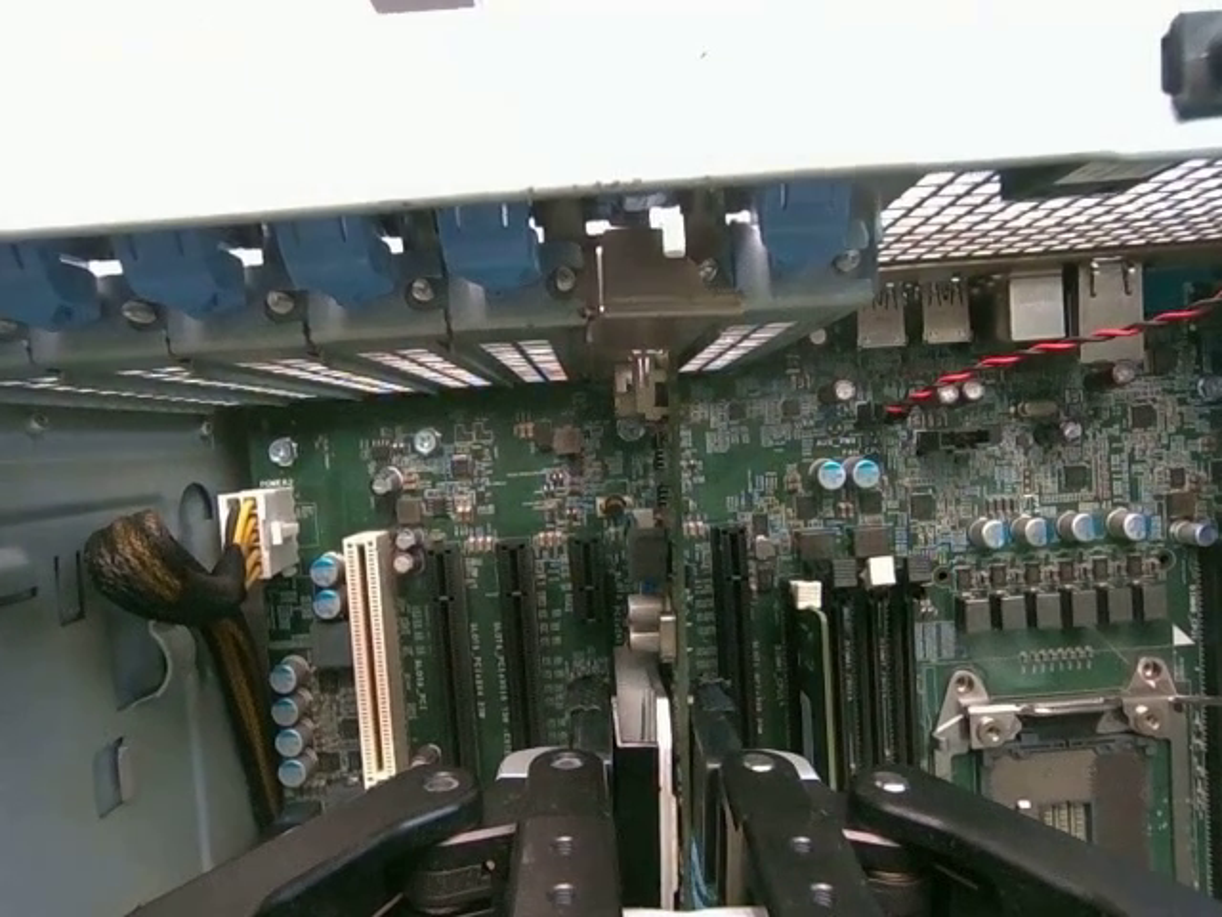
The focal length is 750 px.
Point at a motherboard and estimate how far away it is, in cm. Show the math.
Location: (936, 562)
Endpoints: (267, 589), (1204, 605)
Size in pixels = sqrt((1204 - 267)**2 + (605 - 589)**2) = 937 px
Actual size ~ 27.6 cm
Depth = focal length * actual size / size in pixels = 750 * 27.6 / 937 = 22.1 cm
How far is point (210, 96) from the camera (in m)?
0.066
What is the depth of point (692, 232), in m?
0.108
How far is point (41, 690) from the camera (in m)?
0.143
